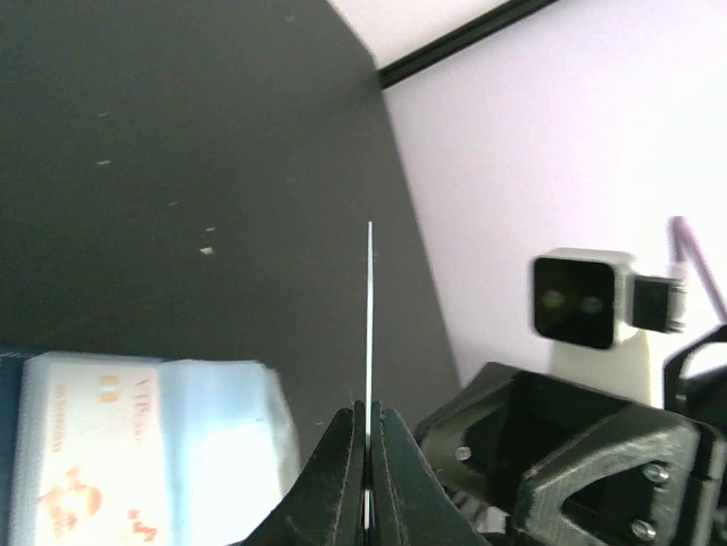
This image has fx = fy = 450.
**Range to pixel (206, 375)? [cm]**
Depth: 24.8 centimetres.

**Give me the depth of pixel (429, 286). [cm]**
Approximately 71.1 centimetres.

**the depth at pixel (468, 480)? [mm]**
Its depth is about 190 millimetres.

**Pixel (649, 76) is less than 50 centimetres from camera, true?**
no

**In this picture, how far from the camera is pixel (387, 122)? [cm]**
Approximately 77.6 centimetres.

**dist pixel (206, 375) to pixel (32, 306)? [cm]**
I get 9.0 centimetres.

